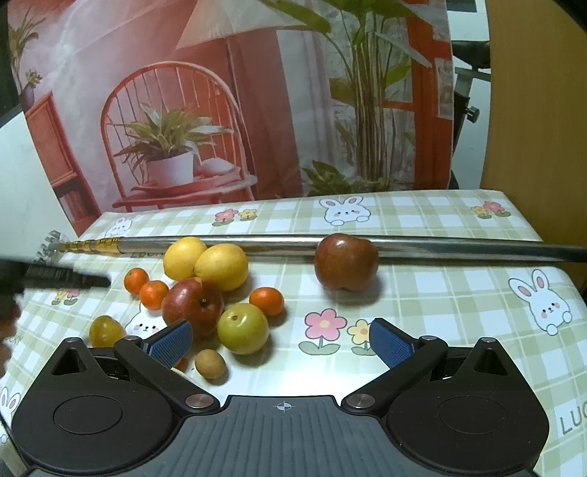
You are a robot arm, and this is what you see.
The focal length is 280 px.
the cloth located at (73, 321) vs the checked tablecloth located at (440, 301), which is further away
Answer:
cloth
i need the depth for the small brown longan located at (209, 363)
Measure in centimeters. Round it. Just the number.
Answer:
23
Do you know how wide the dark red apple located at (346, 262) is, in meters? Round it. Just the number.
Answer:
0.07
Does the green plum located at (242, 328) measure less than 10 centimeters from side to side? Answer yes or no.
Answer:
Yes.
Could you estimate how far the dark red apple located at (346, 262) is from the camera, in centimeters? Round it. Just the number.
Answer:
26
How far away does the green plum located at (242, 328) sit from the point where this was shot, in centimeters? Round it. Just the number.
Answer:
23
